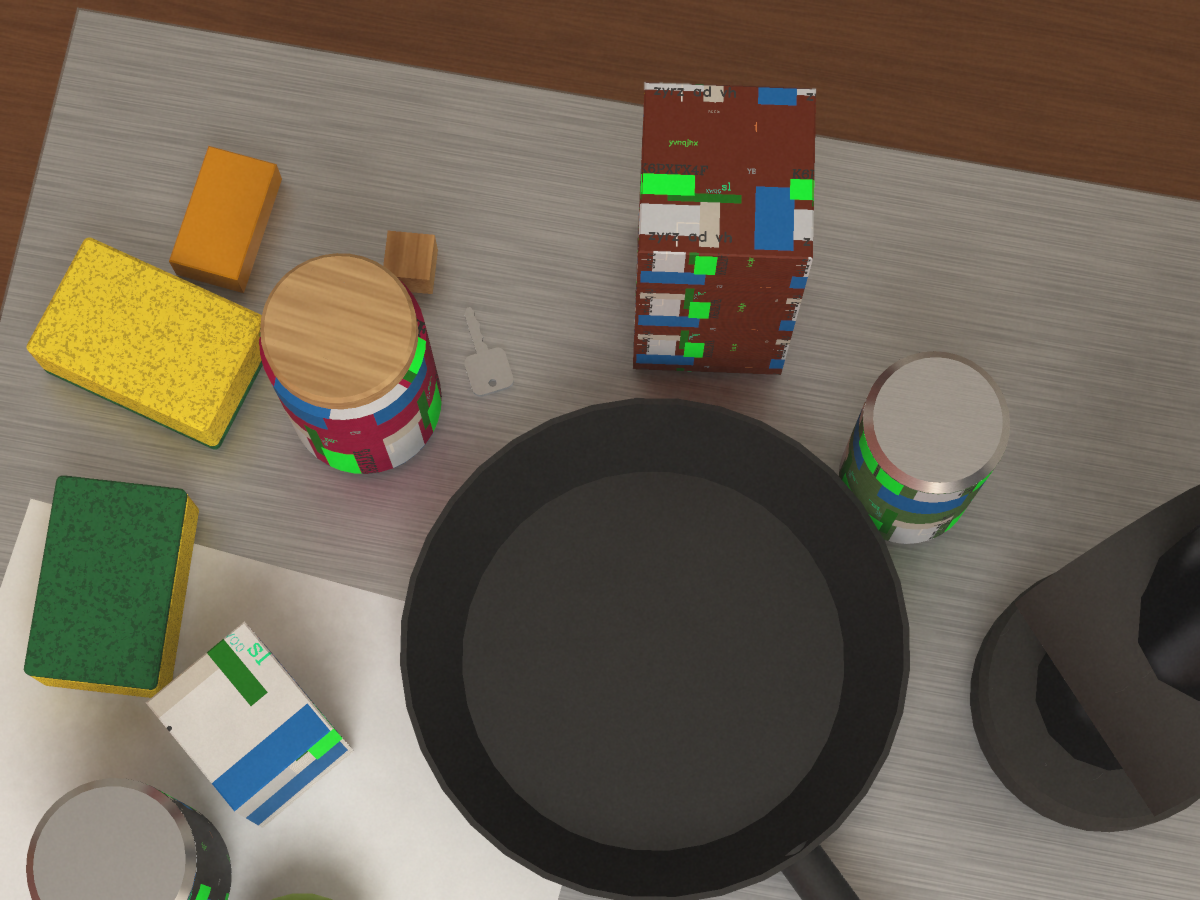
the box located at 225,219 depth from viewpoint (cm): 119
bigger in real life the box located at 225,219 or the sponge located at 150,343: sponge
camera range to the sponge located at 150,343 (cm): 116
